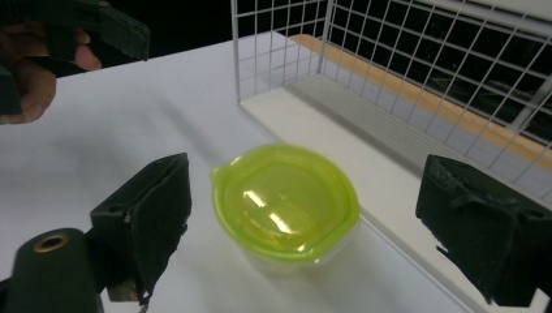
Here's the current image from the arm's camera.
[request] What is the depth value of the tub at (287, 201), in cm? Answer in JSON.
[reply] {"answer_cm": 21.3}
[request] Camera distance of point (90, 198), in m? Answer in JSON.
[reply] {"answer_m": 0.269}
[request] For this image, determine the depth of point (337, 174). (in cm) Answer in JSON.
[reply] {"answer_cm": 22.5}
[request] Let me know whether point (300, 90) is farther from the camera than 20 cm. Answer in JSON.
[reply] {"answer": true}
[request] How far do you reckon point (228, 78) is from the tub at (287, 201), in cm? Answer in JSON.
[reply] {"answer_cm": 29.8}
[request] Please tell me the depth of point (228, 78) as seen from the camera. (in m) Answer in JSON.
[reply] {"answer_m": 0.451}
